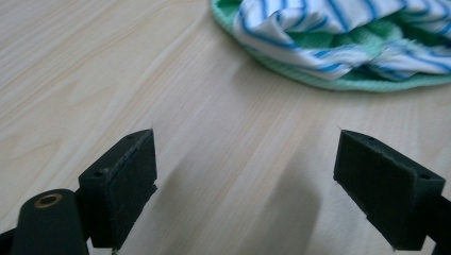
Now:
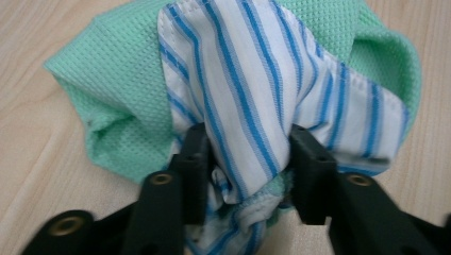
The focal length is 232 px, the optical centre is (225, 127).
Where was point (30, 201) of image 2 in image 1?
[173, 53]
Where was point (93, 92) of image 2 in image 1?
out of view
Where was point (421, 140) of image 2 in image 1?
out of view
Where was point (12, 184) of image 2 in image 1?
[163, 41]
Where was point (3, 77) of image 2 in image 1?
out of view
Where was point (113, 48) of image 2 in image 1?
out of view
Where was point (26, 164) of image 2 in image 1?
[174, 32]
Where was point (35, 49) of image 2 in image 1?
out of view
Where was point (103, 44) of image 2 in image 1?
out of view
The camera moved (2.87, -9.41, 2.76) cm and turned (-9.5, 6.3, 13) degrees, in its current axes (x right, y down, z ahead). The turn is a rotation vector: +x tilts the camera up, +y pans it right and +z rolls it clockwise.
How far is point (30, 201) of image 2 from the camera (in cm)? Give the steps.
In image 1: (173, 53)
Lens distortion: small
Corrected for the turn = (173, 53) rotated by (9.5, -6.3, -13) degrees = (119, 23)
Shift in y = 23 - 201 = -178 px
Pixels from centre = 23 - 127 = -104 px
Depth = (focal length * move down - pixels from centre * move ahead) / shift = (232 * (-9.41) - (-104) * 2.76) / (-178) = (-2183.12 - (-287.04)) / (-178) = -1896.08 / (-178) = 10.7 cm
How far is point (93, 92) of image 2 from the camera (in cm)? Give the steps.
In image 1: out of view, so can't triangulate
Depth by eye ~ 9.1 cm
